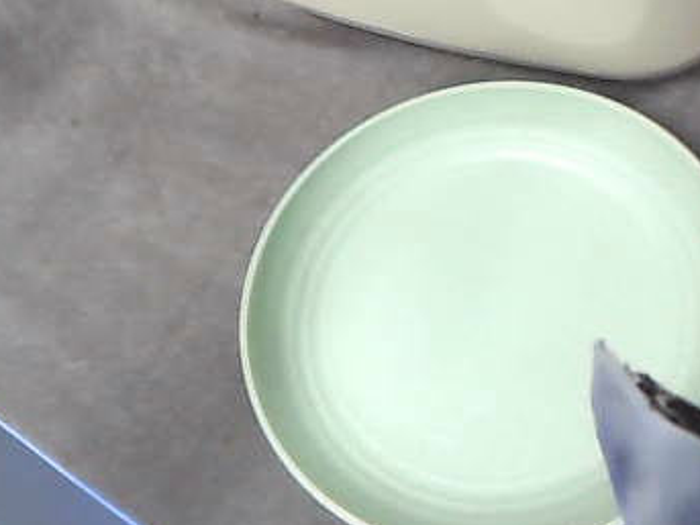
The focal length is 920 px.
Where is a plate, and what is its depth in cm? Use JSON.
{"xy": [492, 313], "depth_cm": 38.1}
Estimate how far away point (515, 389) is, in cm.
36.4
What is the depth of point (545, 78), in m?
0.427
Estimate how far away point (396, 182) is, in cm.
42.1
